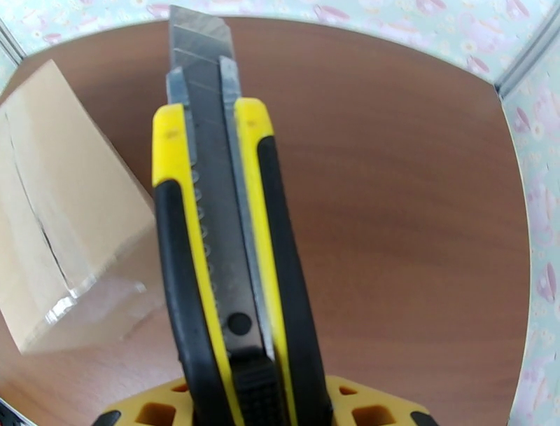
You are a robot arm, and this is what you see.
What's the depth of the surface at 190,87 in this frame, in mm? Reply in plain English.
I'd say 65 mm.
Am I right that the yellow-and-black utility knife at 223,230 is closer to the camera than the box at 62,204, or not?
yes
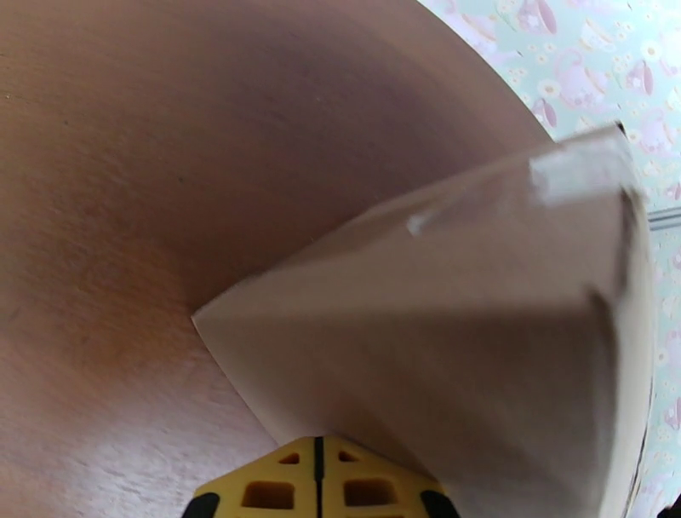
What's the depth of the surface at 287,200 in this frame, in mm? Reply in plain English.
I'd say 197 mm.
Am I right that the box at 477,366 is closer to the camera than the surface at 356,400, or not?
yes
